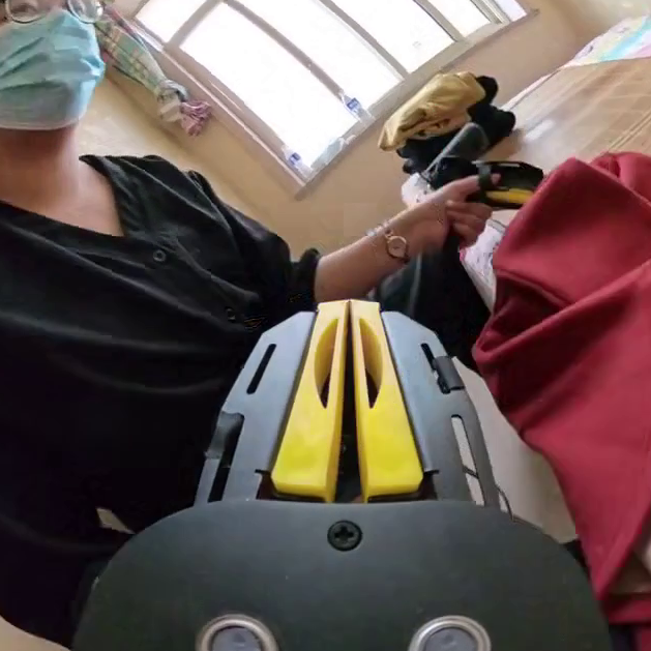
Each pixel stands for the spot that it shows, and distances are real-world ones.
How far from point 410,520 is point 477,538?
1.4 cm

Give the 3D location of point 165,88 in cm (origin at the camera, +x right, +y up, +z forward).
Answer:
(-103.7, 145.8, 130.0)

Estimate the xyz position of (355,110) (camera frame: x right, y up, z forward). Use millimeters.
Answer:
(166, 1314, 1484)

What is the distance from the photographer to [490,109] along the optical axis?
66.9cm

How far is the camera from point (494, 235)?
437 mm

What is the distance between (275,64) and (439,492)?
224.6cm

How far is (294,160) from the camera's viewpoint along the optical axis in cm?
167.4

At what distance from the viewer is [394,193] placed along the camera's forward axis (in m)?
1.69

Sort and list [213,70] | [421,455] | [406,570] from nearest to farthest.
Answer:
[406,570]
[421,455]
[213,70]

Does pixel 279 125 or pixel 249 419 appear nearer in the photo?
pixel 249 419

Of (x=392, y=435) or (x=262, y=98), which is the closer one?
(x=392, y=435)

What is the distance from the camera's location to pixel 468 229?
32.5 centimetres

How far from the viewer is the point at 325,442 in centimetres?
6.9

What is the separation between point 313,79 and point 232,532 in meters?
2.15

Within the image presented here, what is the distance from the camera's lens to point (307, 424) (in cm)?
7.3

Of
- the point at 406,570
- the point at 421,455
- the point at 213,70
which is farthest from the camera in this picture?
the point at 213,70

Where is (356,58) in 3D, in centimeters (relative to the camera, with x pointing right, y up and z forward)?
(16.9, 169.0, 137.0)

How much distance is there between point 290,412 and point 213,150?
2.11 m

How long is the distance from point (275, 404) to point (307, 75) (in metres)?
2.13

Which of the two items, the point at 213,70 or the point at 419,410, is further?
the point at 213,70

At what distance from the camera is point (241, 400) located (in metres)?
0.08

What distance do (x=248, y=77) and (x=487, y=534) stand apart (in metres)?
2.28

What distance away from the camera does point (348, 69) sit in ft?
4.64
